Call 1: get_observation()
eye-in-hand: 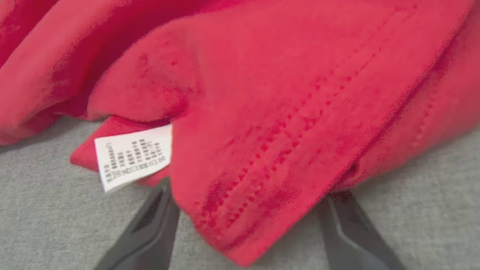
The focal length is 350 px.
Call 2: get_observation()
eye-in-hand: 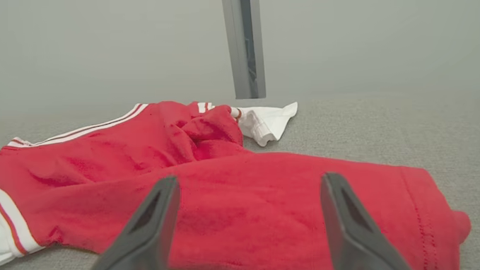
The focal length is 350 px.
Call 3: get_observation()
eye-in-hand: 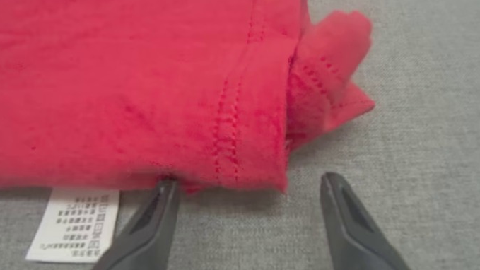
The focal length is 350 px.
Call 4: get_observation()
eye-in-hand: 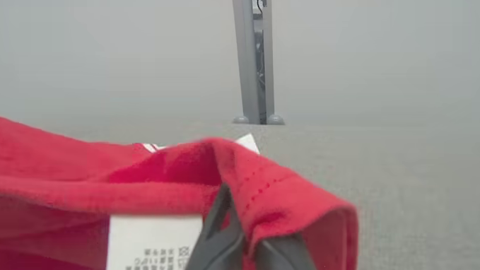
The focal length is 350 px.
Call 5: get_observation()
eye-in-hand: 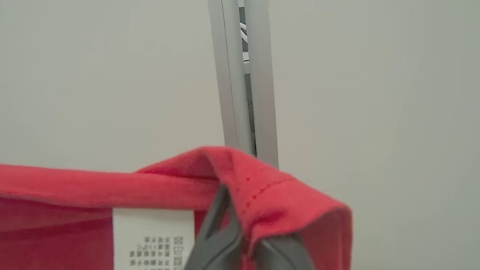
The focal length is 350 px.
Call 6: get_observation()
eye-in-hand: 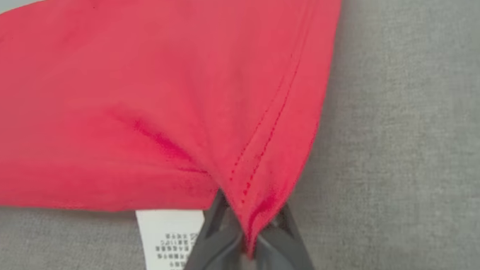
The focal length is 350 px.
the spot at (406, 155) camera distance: 14.6 centimeters.
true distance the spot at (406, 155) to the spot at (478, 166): 2.6 centimeters.
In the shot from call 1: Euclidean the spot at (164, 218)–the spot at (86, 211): 7.7 centimeters.
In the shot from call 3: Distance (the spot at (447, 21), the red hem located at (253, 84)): 11.1 centimeters.
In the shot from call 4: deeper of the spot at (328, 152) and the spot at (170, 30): The spot at (170, 30).
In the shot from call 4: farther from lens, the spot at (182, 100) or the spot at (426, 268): The spot at (182, 100).
